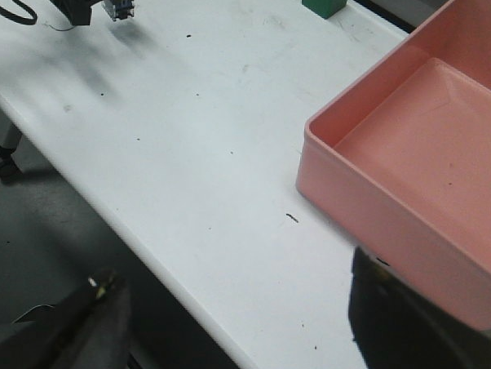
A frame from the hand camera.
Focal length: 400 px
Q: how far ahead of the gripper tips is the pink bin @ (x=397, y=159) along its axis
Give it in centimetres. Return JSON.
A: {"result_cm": 34.2}
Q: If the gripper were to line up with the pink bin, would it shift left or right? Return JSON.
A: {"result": "right"}
